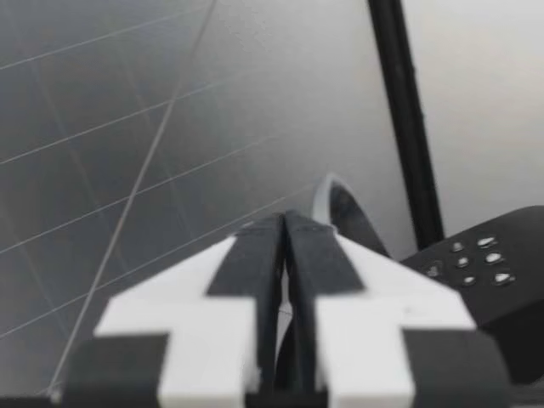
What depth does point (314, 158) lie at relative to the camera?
0.418 metres

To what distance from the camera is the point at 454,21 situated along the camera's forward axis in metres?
0.460

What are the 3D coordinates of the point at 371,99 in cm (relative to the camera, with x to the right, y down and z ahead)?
(6.6, -8.2, 43.4)

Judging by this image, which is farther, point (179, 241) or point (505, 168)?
point (505, 168)

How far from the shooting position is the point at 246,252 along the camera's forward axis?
89 mm

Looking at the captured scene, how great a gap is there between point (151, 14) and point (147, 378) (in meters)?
0.320

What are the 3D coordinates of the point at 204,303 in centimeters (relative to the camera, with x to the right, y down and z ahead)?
(-1.0, 1.2, 6.6)

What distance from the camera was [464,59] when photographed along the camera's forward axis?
0.473m

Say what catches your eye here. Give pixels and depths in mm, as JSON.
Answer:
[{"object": "wall", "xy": [171, 102], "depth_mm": 354}]

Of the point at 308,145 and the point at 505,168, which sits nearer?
the point at 308,145

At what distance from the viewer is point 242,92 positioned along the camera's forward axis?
0.377 meters

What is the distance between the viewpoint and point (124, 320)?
6.2cm

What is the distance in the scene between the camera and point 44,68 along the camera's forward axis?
0.313 metres

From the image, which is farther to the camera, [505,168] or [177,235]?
[505,168]

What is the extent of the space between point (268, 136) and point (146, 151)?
0.089 meters

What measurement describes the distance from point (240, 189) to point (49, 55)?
0.495 ft

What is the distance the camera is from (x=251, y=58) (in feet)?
1.230
